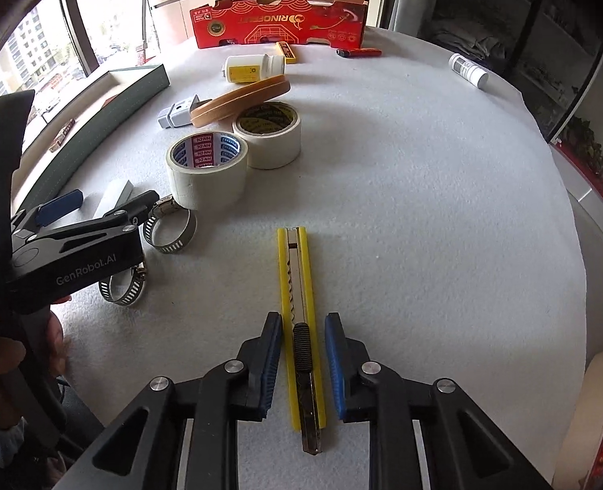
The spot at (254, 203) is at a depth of 6.2 inches.
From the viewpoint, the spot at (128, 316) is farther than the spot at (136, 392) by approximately 0.8 inches.
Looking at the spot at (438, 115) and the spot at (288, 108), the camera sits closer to the spot at (288, 108).
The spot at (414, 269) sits 5.5 inches from the camera.
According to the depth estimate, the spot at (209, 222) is 6.0 inches from the camera.
